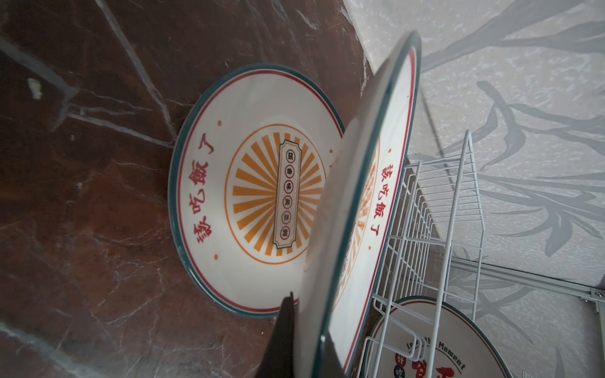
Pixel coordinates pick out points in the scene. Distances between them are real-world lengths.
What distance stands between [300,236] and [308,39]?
0.654 feet

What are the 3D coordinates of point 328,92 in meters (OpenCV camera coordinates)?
(0.033, -0.109, 0.260)

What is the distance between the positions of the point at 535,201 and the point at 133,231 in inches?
27.88

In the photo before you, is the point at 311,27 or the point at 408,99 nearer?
the point at 408,99

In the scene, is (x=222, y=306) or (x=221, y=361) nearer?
(x=222, y=306)

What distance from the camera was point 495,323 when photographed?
2.373ft

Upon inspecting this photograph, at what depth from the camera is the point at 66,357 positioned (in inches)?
4.40

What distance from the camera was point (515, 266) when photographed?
729 mm

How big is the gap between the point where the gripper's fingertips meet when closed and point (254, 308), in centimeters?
8.6

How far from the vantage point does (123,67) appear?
0.123 meters

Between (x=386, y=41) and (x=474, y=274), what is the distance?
89.9 cm

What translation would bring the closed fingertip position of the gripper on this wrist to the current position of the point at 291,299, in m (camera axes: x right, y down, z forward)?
(-0.004, -0.005, -0.003)

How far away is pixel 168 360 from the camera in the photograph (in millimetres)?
145

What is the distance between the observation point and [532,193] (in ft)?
1.498

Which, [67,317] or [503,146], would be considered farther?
[503,146]

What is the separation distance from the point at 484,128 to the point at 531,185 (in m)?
0.189

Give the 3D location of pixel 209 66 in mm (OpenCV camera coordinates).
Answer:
(-68, -84, 157)

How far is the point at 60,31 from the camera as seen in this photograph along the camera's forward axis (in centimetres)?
10.6

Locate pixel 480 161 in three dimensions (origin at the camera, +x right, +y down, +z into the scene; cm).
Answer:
(37.2, -5.3, 44.1)

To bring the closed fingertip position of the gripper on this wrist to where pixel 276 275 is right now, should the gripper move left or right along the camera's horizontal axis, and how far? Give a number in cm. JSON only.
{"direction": "left", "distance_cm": 2.3}

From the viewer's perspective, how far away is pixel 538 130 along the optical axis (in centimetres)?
34.9

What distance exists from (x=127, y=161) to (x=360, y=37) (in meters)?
0.343

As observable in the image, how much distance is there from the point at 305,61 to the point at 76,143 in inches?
7.85

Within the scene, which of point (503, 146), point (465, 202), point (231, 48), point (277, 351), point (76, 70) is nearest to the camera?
point (277, 351)

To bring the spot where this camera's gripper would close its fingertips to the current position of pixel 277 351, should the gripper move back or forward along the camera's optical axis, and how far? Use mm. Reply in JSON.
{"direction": "back", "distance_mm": 30}

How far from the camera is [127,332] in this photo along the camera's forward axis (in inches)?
5.08

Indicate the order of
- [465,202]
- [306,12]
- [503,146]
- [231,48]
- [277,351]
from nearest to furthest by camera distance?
[277,351], [231,48], [306,12], [503,146], [465,202]
